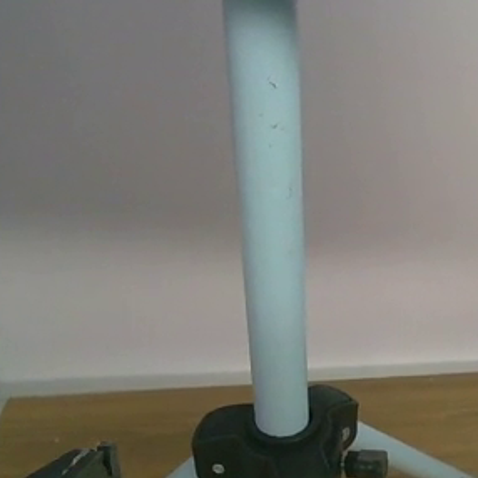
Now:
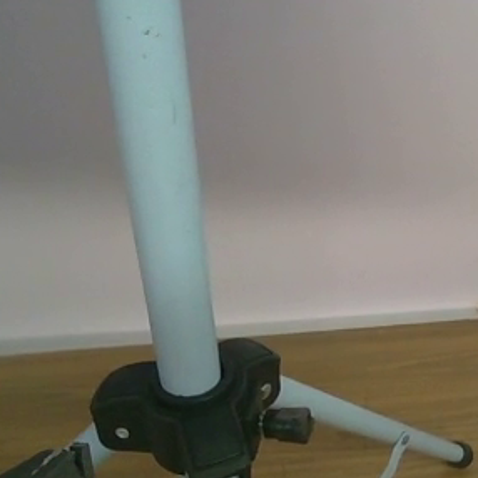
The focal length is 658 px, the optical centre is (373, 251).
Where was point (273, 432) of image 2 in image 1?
[355, 472]
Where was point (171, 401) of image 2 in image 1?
[266, 441]
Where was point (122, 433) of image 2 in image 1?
[218, 469]
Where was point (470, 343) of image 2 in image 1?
out of view
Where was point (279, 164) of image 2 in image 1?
[339, 217]
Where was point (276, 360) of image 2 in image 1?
[355, 405]
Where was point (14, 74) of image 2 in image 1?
[100, 133]
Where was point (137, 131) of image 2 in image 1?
[258, 205]
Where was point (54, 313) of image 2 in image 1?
[121, 354]
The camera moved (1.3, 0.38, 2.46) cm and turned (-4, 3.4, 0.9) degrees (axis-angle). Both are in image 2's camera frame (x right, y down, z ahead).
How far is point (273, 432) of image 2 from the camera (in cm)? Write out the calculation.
Match in image 1: (355, 472)
Lens distortion: small
With the camera's turn undone = (355, 472) rotated by (4, -3.4, -0.9) degrees = (320, 423)
Parallax in x = 320 - 273 = 47 px
Pixels from centre = 320 - 373 = -53 px
Depth = (focal length * move right - pixels from centre * move ahead) / parallax = (658 * 1.3 - (-53) * 2.46) / 47 = (855.4 - (-130.38)) / 47 = 985.78 / 47 = 21.0 cm
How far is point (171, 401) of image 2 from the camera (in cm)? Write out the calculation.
Match in image 1: (266, 441)
Lens distortion: small
With the camera's turn undone = (266, 441) rotated by (4, -3.4, -0.9) degrees = (230, 396)
Parallax in x = 230 - 171 = 59 px
Pixels from centre = 230 - 373 = -143 px
Depth = (focal length * move right - pixels from centre * move ahead) / parallax = (658 * 1.3 - (-143) * 2.46) / 59 = (855.4 - (-351.78)) / 59 = 1207.18 / 59 = 20.5 cm
